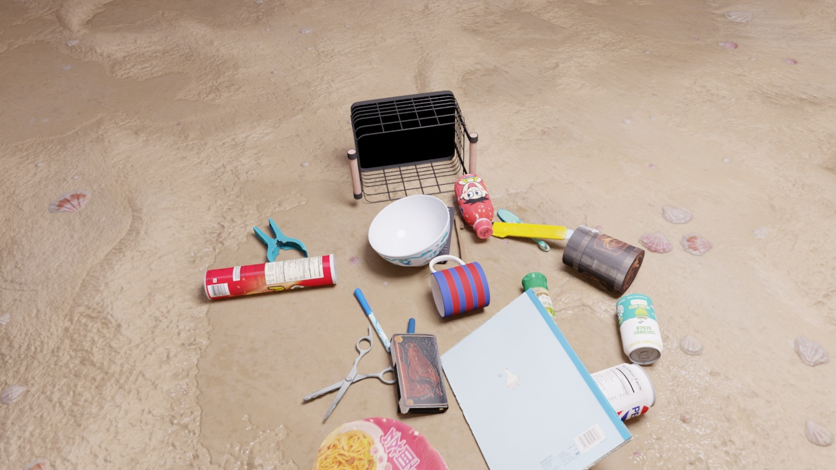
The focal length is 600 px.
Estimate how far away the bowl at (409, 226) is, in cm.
103.9
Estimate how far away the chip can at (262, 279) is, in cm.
101.5
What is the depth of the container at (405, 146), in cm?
116.4
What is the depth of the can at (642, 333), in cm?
90.4
